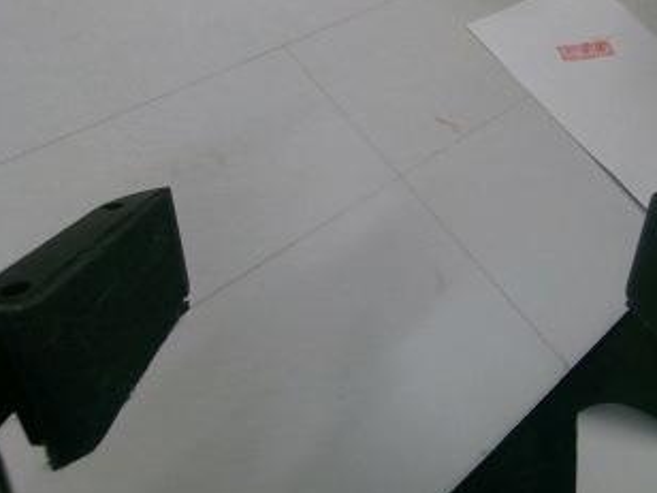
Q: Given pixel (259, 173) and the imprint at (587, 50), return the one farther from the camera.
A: imprint at (587, 50)
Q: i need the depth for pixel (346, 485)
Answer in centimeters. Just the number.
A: 15.2
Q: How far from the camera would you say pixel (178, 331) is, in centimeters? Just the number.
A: 17.0
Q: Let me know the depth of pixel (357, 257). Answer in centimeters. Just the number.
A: 18.8
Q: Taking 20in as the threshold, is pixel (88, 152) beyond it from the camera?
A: No
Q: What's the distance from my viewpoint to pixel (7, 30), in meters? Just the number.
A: 0.221
